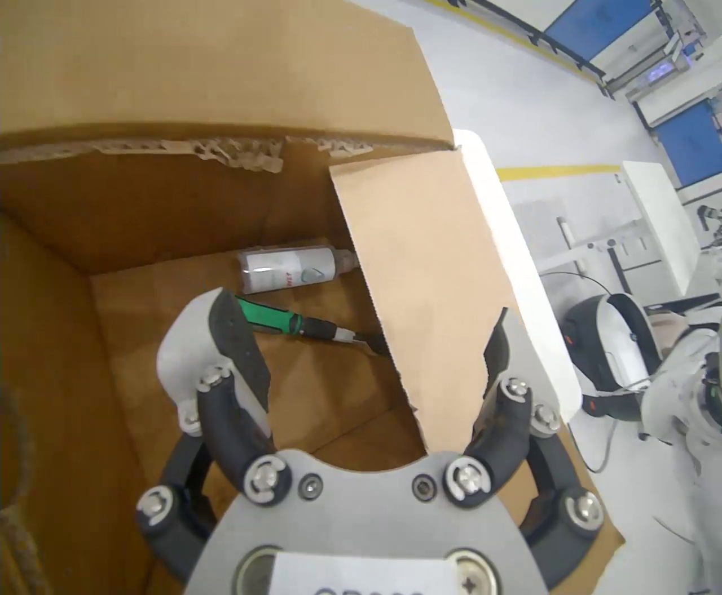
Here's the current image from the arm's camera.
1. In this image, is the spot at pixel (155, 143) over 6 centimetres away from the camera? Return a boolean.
True
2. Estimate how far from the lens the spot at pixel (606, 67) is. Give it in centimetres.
Approx. 335.5 centimetres
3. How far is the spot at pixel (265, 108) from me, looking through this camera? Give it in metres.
Approx. 0.148 metres
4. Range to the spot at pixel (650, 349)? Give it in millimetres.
Approx. 1371 millimetres
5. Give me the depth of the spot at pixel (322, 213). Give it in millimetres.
Approx. 271 millimetres
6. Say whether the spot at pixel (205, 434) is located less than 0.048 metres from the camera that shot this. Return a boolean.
False
